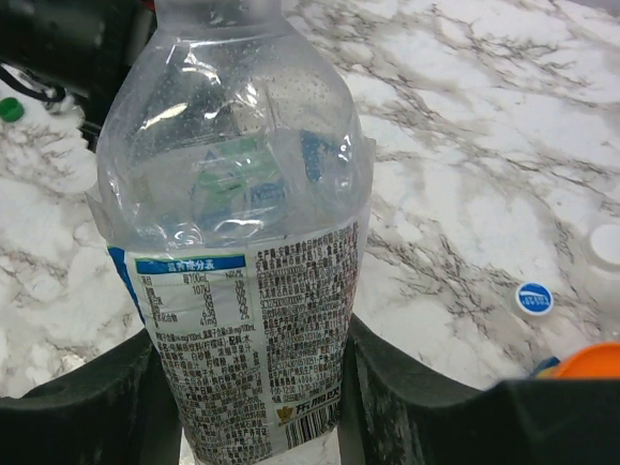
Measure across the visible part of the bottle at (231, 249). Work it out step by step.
Actual size ~ 5.4 cm
Edge pixels: (106, 239), (359, 261)
Size in the image = sqrt((359 - 106)**2 + (261 - 239)**2) = 254 px
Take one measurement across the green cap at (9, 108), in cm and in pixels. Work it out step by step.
Actual size ~ 3.2 cm
Edge pixels: (1, 100), (19, 118)
Size in the image = sqrt((19 - 1)**2 + (118 - 100)**2) = 25 px
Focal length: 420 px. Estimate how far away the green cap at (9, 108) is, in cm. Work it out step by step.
Distance = focal length * actual size / size in the image = 420 * 3.2 / 25 = 53.8 cm
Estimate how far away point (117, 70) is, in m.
0.21
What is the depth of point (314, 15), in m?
0.52
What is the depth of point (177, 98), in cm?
8.4
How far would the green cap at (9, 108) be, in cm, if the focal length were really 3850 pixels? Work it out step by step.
Distance = focal length * actual size / size in the image = 3850 * 3.2 / 25 = 492.8 cm
